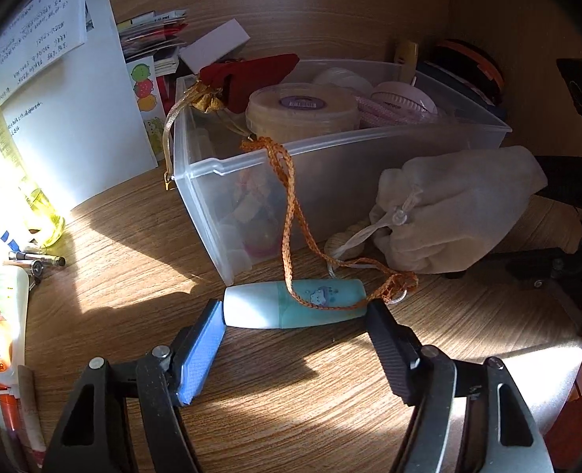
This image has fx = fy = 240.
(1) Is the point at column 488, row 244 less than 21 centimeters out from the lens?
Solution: yes
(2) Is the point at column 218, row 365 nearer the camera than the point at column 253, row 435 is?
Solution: no
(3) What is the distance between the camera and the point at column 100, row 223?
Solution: ~17.0 centimeters
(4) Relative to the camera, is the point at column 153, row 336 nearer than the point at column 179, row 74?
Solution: yes
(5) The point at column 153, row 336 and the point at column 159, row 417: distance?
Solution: ~8.7 centimeters
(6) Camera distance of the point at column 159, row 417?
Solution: ~4.4 centimeters
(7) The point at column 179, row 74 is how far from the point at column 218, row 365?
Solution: ~26.2 centimeters
